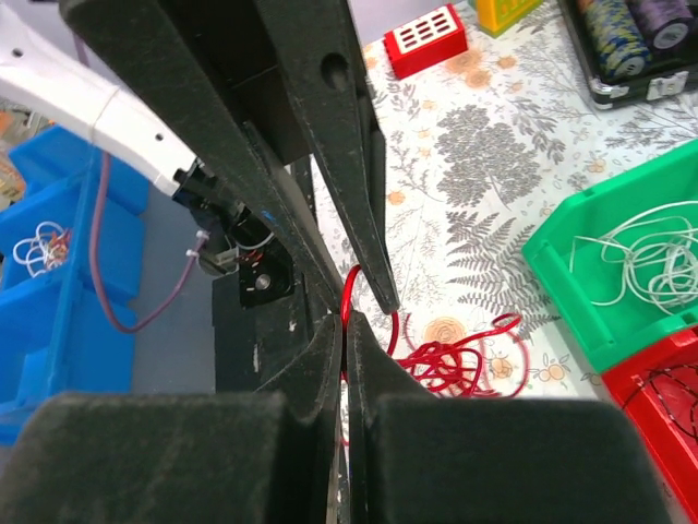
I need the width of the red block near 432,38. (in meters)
0.065
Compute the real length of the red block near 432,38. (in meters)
0.098
